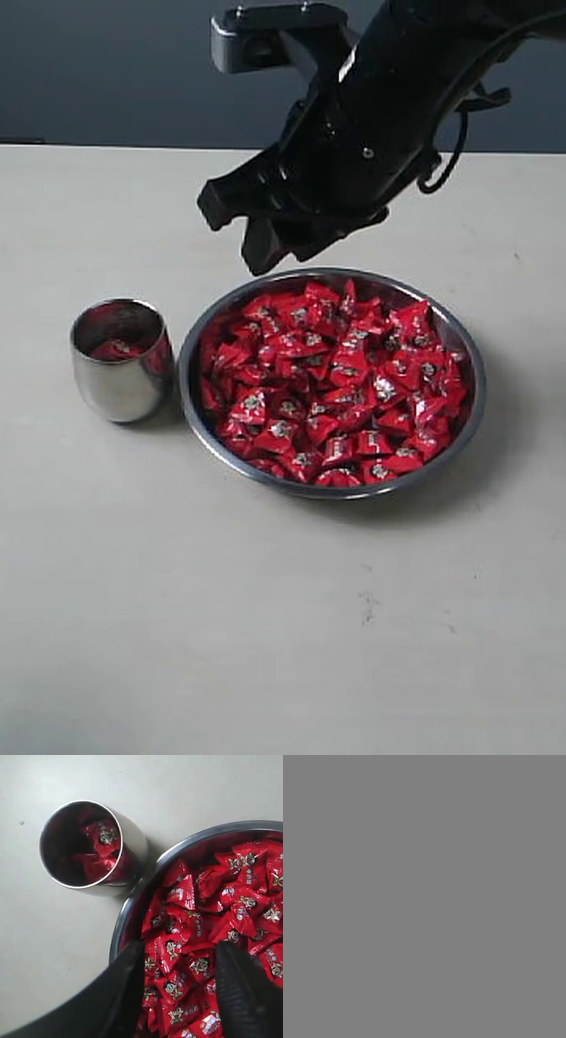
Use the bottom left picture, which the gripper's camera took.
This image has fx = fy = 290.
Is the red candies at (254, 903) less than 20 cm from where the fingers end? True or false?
true

